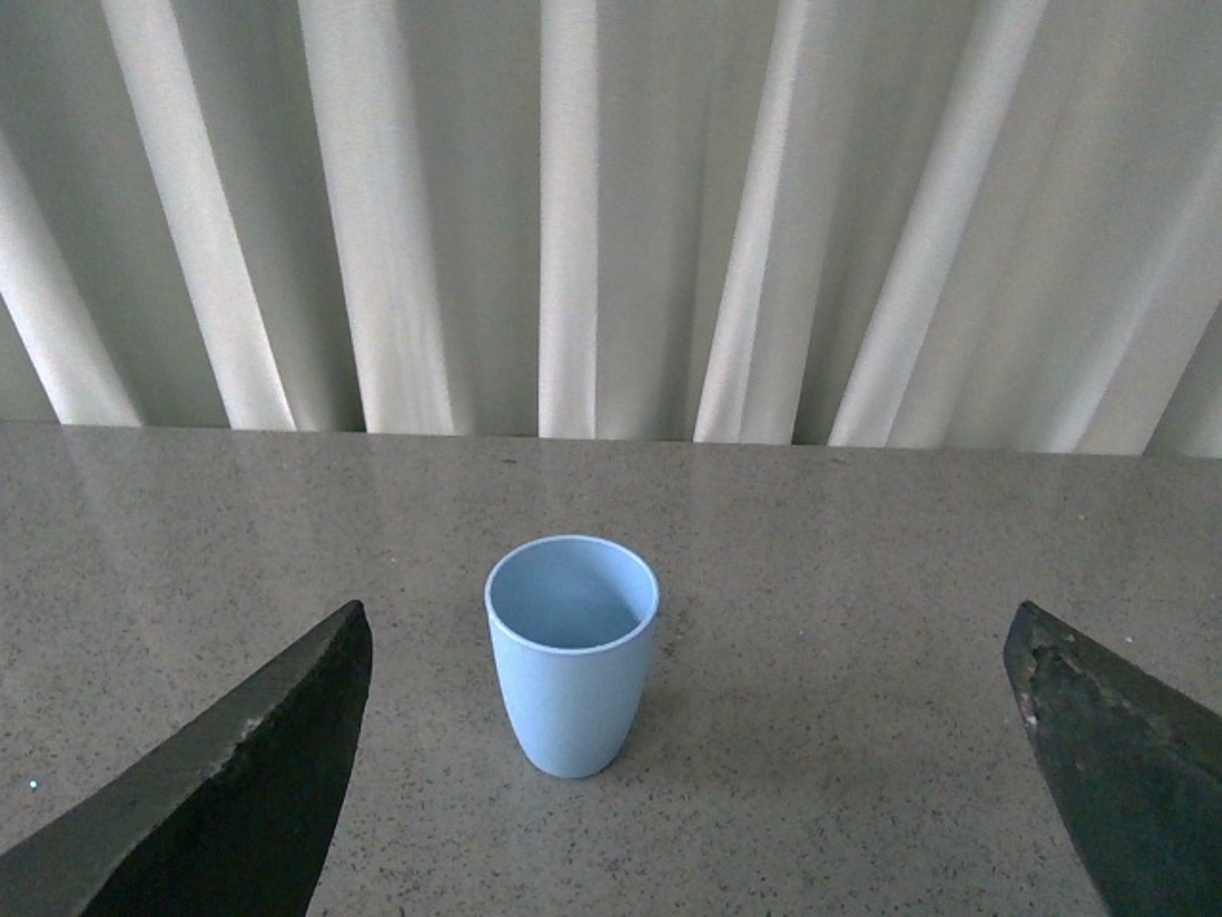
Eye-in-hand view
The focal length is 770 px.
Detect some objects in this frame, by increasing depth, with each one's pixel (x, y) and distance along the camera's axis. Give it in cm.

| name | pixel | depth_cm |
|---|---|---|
| light blue cup | [571, 618] | 39.4 |
| white curtain | [837, 222] | 58.0 |

